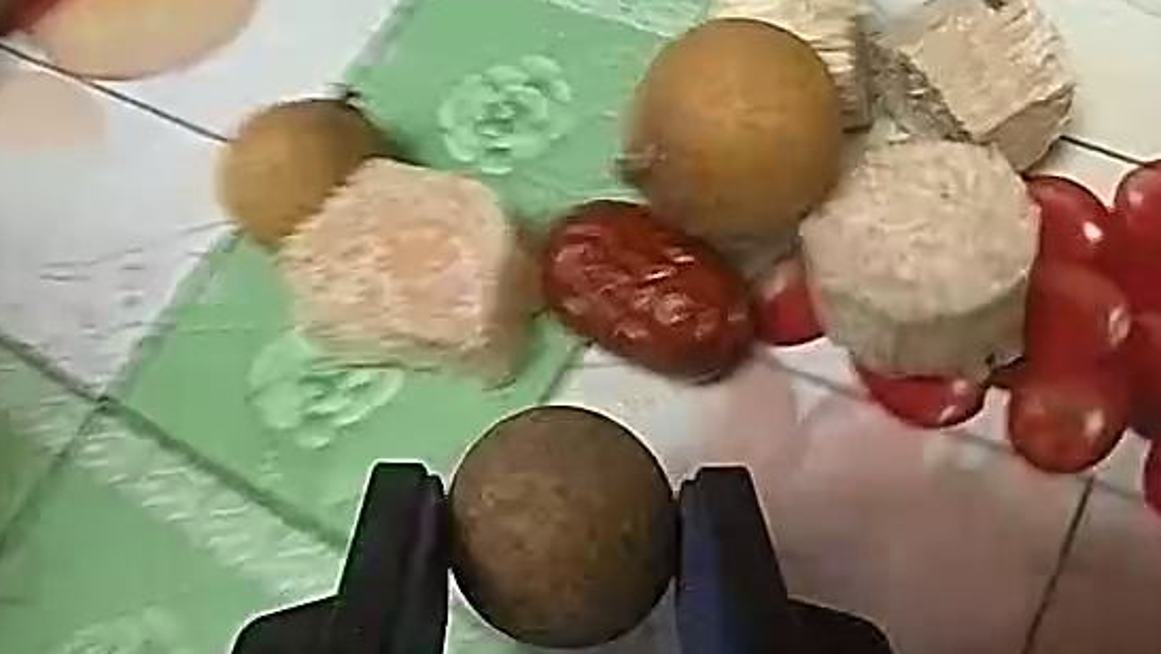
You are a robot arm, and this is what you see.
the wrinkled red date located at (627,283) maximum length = 0.03 m
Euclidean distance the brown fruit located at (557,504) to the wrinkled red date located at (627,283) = 0.05 m
